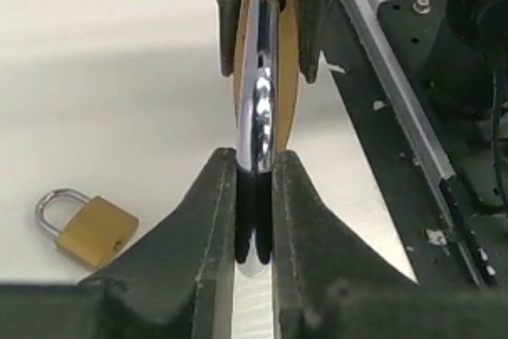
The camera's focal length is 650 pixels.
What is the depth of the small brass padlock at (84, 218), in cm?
36.6
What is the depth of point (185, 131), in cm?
43.7
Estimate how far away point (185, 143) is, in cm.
43.0
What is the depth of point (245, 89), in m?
0.149
